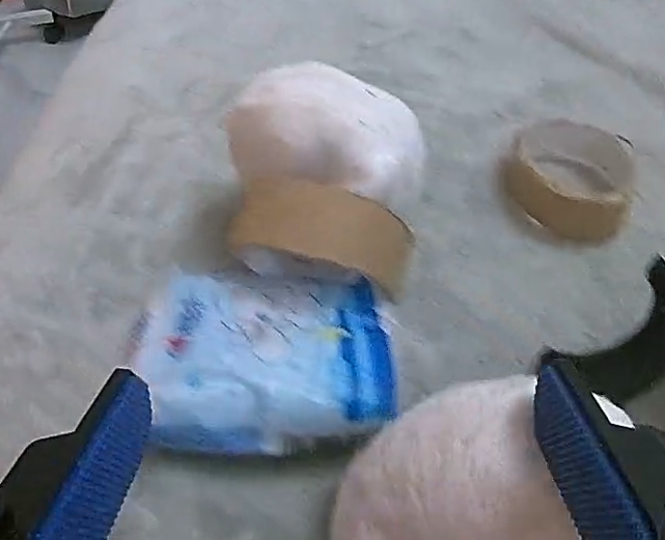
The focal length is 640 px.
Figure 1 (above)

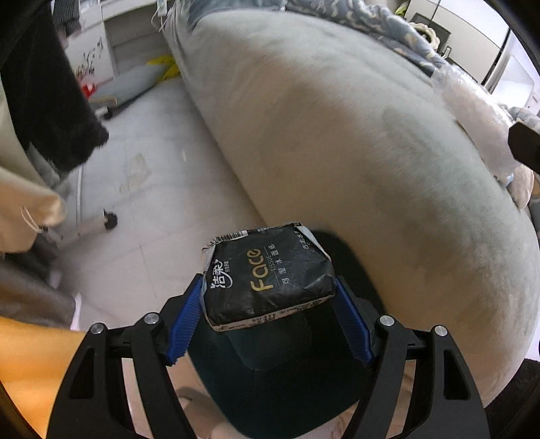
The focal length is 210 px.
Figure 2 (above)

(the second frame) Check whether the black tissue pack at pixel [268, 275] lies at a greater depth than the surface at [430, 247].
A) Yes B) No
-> B
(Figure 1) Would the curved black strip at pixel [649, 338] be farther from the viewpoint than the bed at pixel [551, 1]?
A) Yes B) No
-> B
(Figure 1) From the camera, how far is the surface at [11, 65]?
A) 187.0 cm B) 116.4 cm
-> B
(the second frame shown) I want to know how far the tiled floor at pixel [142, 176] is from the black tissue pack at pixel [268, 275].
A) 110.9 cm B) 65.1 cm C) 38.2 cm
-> B
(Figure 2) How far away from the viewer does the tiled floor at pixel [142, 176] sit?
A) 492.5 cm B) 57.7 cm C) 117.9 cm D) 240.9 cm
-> B
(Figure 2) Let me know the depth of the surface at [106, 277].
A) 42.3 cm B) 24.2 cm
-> A
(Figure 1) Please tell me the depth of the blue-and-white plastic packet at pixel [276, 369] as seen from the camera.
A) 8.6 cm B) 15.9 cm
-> B
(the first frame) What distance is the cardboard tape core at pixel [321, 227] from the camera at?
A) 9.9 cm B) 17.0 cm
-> B
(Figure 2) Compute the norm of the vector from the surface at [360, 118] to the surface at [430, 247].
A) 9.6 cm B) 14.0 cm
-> B
